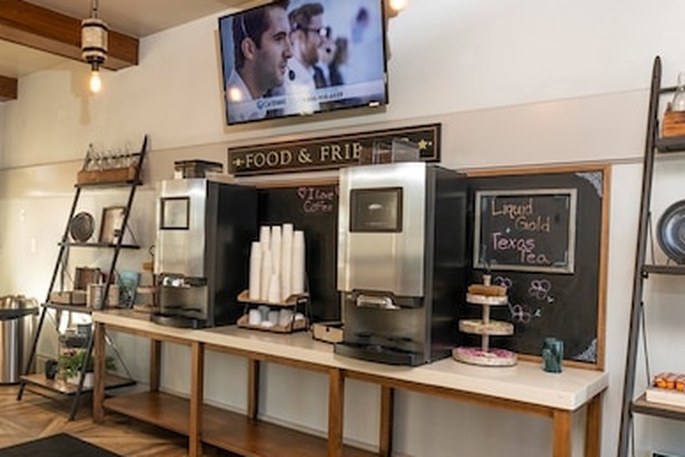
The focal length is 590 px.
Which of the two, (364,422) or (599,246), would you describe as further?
(364,422)

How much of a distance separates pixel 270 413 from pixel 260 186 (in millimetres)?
1516

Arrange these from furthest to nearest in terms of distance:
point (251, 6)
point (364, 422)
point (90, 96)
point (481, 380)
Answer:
point (90, 96)
point (251, 6)
point (364, 422)
point (481, 380)

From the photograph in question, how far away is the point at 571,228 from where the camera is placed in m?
2.83

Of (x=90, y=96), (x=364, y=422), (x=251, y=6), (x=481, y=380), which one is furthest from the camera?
(x=90, y=96)

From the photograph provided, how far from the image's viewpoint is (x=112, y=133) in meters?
4.94

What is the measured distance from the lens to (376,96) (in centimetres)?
329

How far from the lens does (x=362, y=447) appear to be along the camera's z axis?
3.37 meters

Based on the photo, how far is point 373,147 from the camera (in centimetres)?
311

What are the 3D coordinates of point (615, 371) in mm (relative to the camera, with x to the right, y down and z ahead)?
(1184, 634, 2723)

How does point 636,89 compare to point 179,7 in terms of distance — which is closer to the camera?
point 636,89

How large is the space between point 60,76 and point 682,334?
5.44 meters

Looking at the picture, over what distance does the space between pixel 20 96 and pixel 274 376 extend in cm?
439

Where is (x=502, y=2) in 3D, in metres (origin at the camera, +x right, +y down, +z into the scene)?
(0.77, -1.11, 3.07)

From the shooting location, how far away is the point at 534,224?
9.56 ft

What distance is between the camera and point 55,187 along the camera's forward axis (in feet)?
17.8

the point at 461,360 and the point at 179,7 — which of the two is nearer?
the point at 461,360

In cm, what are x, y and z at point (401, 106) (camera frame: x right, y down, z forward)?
(32, -67, 337)

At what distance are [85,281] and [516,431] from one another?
368 centimetres

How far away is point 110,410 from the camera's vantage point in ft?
13.3

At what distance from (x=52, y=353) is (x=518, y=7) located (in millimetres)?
4870

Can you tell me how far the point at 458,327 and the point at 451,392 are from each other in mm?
463

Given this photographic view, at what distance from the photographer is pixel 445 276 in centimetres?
284
